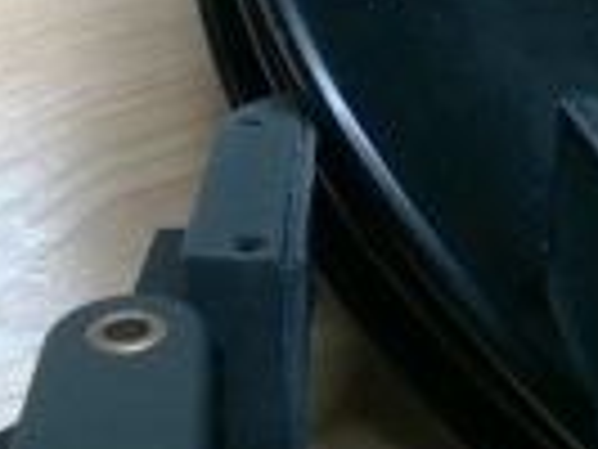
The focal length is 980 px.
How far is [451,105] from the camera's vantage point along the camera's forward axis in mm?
127

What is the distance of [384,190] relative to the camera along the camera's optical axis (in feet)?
0.310

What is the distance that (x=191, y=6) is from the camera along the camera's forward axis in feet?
0.541

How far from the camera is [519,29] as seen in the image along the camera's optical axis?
0.154m

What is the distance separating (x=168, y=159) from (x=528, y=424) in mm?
75

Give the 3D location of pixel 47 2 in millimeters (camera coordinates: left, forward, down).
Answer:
(40, 156, -36)

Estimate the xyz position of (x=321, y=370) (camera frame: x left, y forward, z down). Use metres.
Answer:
(-0.003, 0.145, 0.021)

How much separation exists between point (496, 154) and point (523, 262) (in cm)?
2.3

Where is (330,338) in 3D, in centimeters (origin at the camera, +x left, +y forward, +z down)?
(-0.5, 14.5, 1.6)

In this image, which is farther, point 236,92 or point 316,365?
point 316,365

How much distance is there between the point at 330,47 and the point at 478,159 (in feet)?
0.116

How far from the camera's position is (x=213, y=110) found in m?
0.158

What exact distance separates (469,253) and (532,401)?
1.5 cm

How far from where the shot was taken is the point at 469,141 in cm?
12.5

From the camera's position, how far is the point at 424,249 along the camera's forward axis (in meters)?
0.094

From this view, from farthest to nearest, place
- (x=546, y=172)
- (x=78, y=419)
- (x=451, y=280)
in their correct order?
1. (x=546, y=172)
2. (x=451, y=280)
3. (x=78, y=419)

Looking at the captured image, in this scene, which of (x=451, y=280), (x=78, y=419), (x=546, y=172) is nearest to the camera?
(x=78, y=419)

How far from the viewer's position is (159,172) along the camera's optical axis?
0.150m

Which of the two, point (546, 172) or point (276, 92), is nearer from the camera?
point (276, 92)

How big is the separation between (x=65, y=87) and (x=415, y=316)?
75 mm

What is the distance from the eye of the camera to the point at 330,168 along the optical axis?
9.8cm
